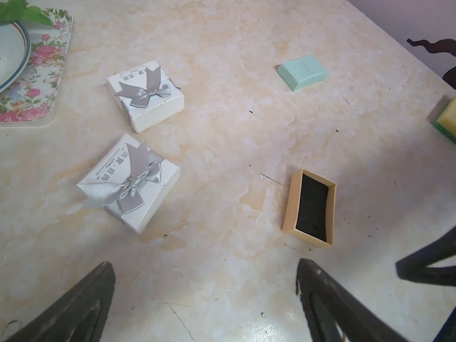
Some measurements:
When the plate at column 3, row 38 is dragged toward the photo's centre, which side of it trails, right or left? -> left
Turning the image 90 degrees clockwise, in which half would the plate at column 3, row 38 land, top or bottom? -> top
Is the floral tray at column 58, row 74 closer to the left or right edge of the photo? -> left
